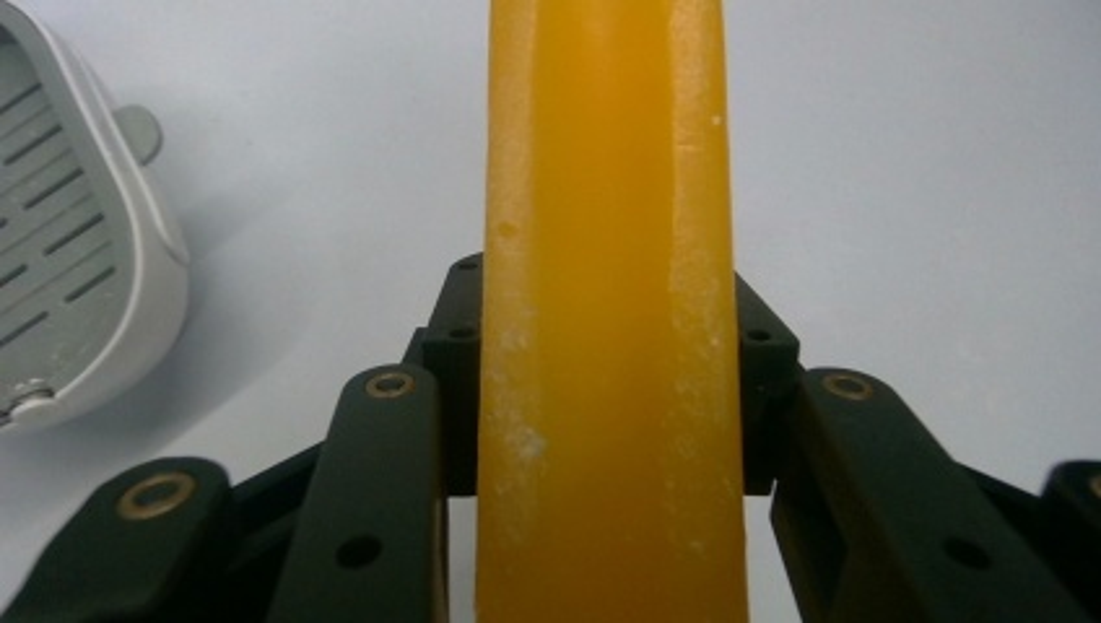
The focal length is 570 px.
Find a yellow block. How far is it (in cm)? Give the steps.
Pixel: (608, 445)
Endpoints: (484, 311), (733, 311)
Apparent span = 733 - 484 = 249 px
Real span ≈ 3.4 cm
Distance from the camera = focal length · real span / apparent span = 570 · 3.4 / 249 = 7.8 cm
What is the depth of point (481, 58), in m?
0.234
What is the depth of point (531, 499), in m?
0.071
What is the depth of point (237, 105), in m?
0.217
